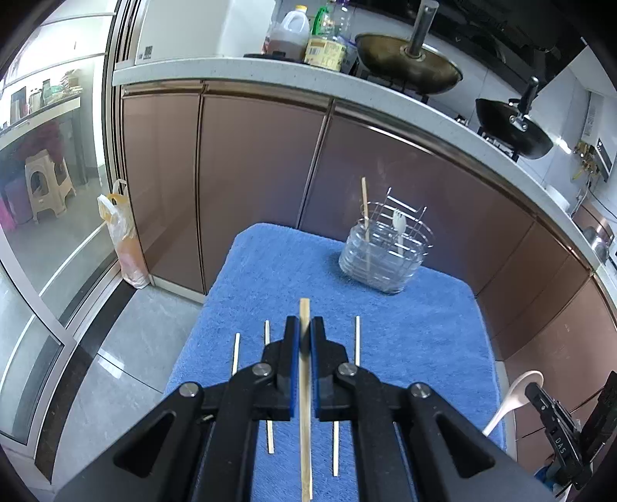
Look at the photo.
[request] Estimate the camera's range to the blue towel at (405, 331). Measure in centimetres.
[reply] 38.0cm
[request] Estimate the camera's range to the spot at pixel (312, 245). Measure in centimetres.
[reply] 49.3cm
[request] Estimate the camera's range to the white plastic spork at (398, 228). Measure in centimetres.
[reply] 33.6cm
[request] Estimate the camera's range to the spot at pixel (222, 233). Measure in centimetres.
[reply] 57.5cm
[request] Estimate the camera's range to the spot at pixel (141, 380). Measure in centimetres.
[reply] 56.0cm
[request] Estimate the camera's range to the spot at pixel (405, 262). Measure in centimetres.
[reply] 38.2cm
